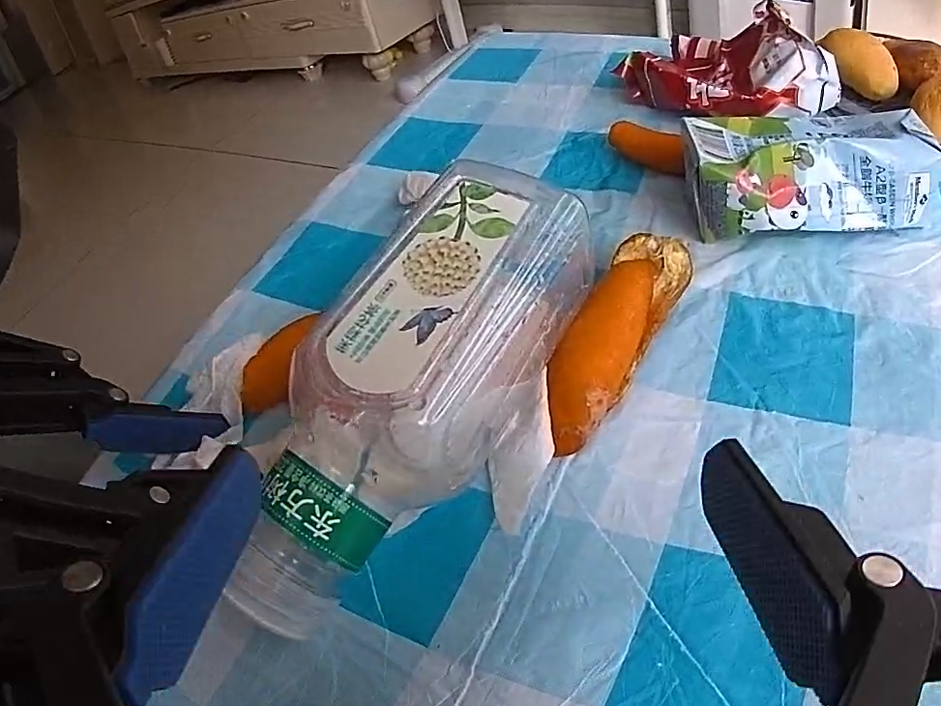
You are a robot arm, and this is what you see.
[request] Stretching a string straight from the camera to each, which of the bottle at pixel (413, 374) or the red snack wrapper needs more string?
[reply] the red snack wrapper
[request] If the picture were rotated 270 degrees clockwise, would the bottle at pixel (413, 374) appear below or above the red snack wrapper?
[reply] below
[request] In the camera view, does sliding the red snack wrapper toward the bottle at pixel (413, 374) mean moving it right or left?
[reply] left
